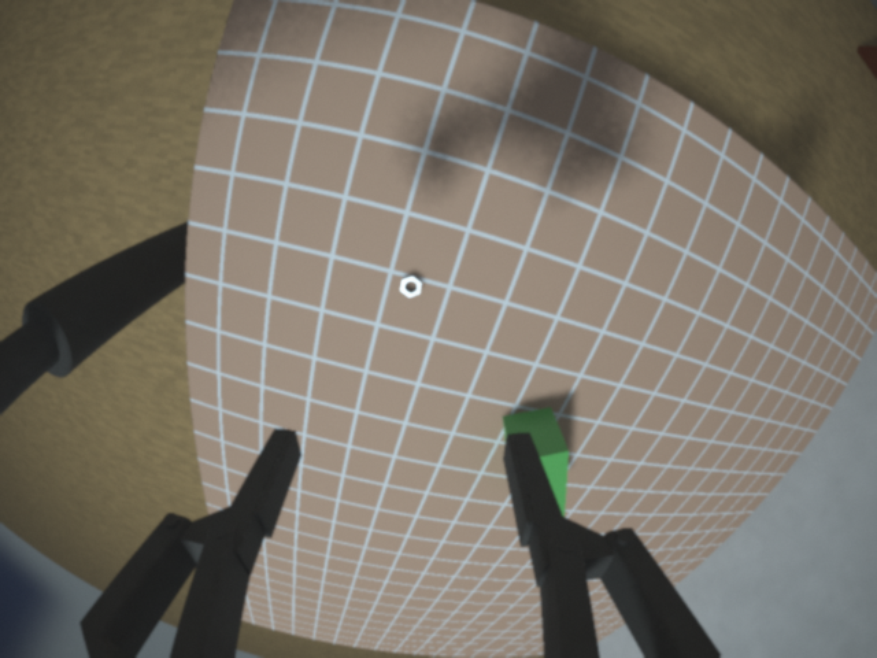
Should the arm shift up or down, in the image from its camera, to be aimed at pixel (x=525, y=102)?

Up

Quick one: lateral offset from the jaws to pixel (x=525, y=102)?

Right 6.8 centimetres

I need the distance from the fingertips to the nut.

~15.8 centimetres

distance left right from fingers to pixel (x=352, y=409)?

Left 5.6 centimetres

